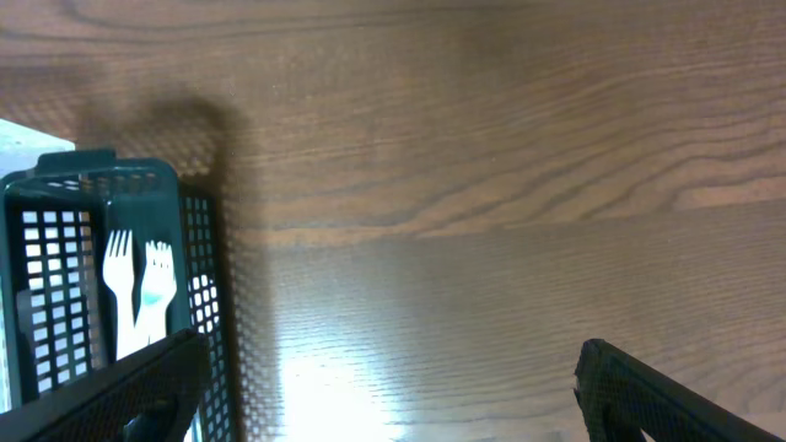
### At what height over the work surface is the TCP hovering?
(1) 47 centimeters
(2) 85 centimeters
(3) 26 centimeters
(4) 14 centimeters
3

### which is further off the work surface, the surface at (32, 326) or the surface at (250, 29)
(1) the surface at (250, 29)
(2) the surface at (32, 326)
2

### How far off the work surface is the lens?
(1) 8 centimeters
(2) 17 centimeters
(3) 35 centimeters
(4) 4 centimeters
3

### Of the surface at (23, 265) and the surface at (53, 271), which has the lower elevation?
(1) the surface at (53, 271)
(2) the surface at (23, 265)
1

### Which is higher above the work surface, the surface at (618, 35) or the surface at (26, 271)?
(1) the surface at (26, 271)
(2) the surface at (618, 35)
1

